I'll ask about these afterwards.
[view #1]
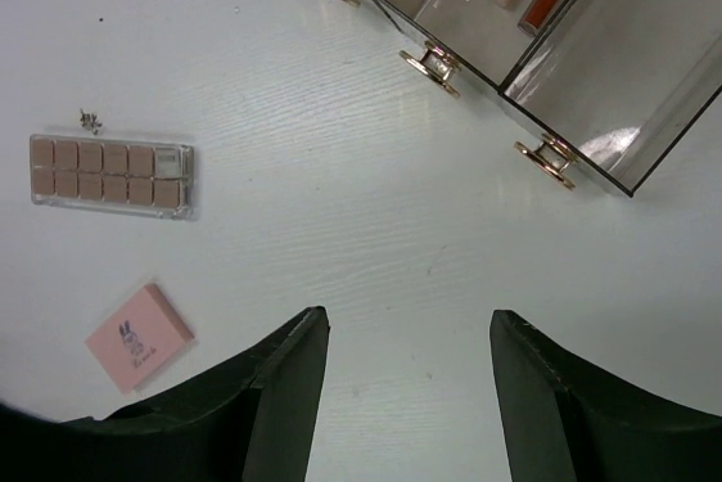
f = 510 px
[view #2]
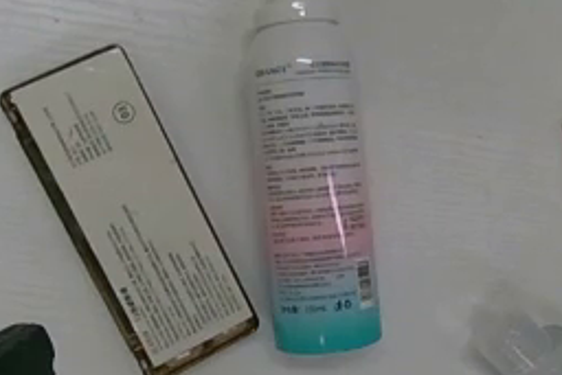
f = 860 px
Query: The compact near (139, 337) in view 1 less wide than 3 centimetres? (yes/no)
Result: No
